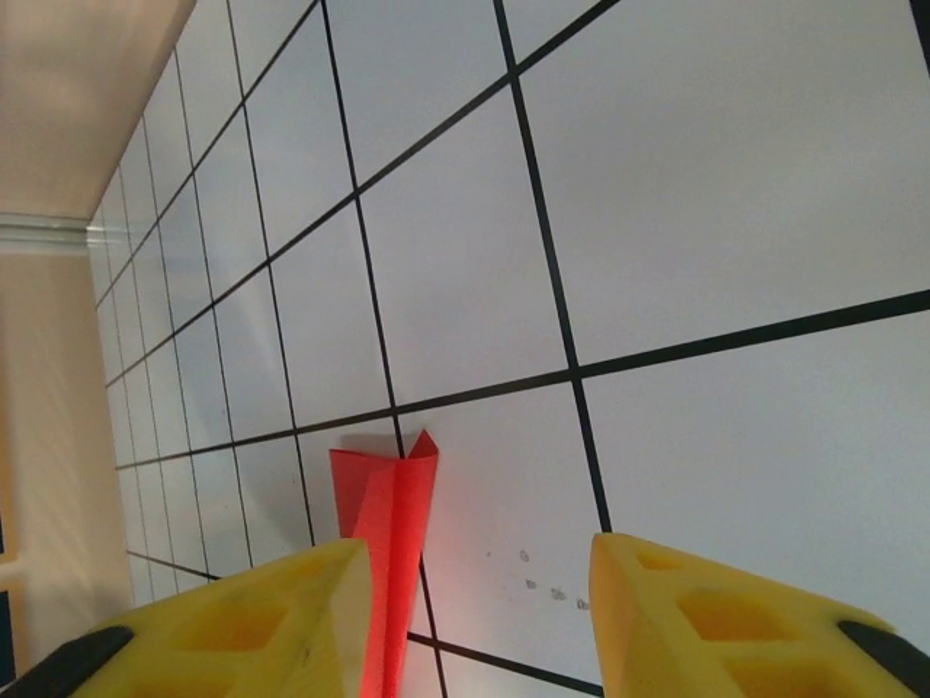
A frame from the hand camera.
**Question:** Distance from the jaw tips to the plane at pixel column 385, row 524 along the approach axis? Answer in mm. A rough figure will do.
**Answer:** 112

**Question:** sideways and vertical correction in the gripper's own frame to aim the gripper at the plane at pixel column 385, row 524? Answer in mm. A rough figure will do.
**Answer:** left 35; down 95

